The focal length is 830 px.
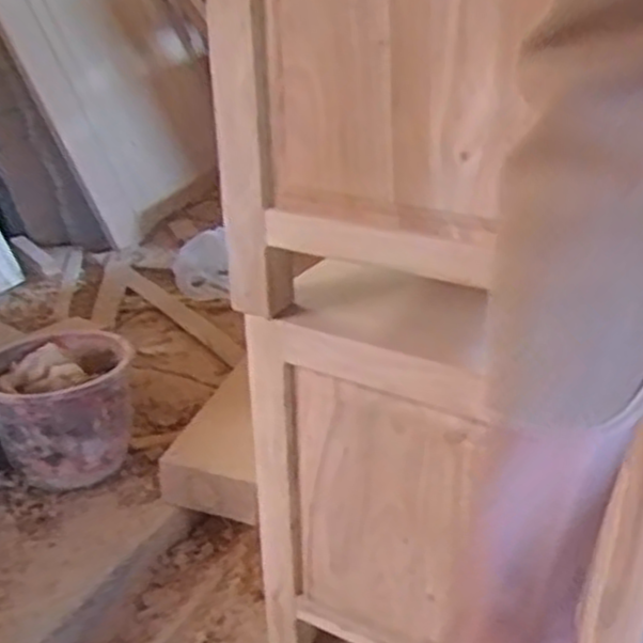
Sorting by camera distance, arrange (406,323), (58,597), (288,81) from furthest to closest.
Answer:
(58,597), (406,323), (288,81)

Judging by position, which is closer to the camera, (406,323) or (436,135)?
(436,135)

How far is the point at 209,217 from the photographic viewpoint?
7.087 ft

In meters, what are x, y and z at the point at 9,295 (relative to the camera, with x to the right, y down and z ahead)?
(-0.659, -0.054, 1.789)

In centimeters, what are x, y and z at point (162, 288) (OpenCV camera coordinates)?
(-34.5, -7.0, 183.8)

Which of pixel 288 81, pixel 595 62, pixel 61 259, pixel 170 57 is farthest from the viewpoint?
pixel 170 57

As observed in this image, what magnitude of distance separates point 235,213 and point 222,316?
95.5 cm

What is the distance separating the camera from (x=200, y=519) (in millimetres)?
1222

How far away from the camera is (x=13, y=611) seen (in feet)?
3.39

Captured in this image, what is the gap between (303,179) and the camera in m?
0.73

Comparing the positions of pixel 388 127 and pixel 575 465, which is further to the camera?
pixel 388 127

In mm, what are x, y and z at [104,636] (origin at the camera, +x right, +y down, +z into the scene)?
(-277, 400, 1049)

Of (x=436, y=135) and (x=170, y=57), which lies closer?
(x=436, y=135)

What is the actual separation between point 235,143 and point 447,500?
15.27 inches

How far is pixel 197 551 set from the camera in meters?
1.19

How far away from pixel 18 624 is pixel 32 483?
0.821 ft

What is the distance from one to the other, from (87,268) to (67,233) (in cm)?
13.1

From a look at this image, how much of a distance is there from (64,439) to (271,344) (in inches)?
18.07

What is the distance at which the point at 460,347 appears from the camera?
2.440 ft

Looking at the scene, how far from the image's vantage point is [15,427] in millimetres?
1156

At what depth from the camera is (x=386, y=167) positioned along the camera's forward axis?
69.2 cm

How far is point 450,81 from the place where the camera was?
63.6cm

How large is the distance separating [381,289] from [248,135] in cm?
22.6
